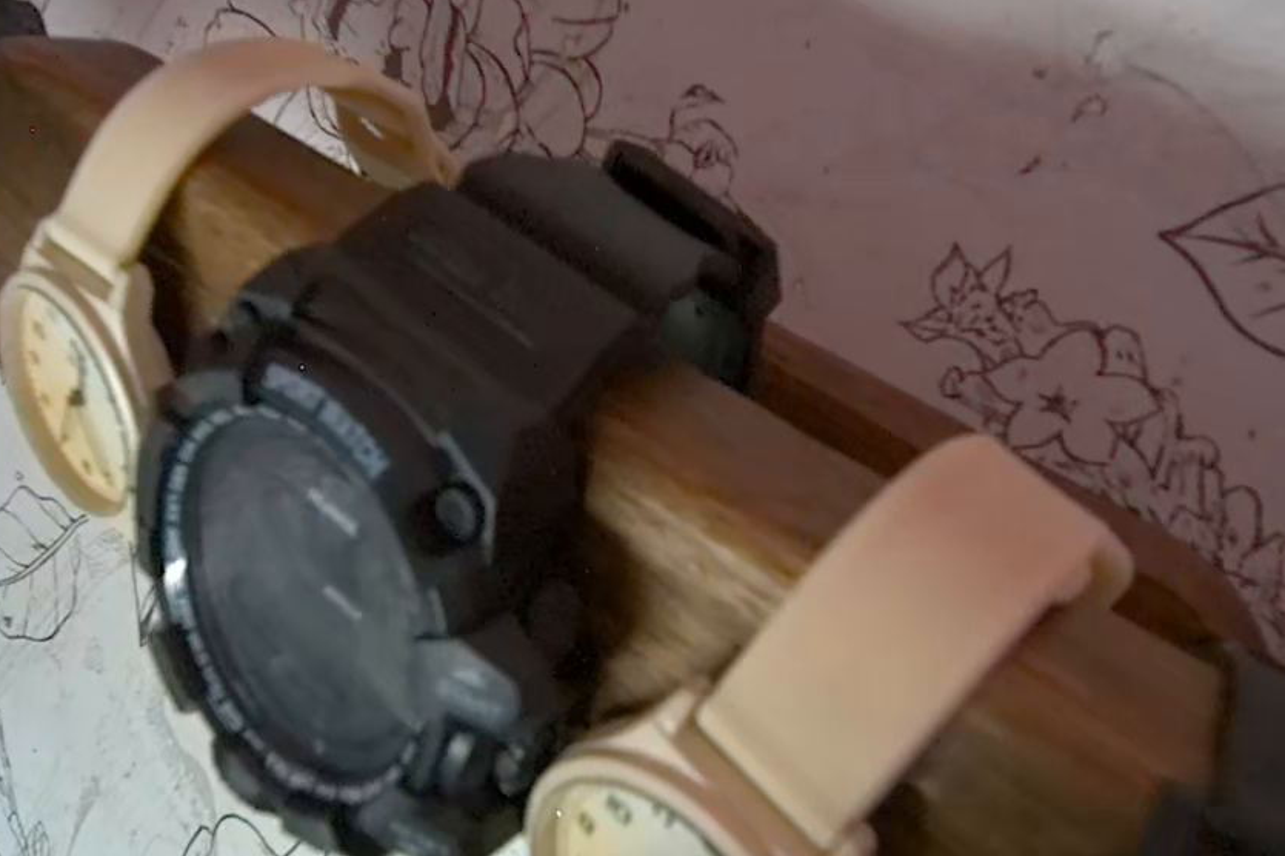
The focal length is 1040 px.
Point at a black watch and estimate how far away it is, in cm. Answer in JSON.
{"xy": [365, 465], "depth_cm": 8.7}
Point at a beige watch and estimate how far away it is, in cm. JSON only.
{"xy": [88, 368], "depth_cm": 12.5}
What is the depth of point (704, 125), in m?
0.183
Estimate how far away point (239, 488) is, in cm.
9.9
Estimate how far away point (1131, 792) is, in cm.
7.4
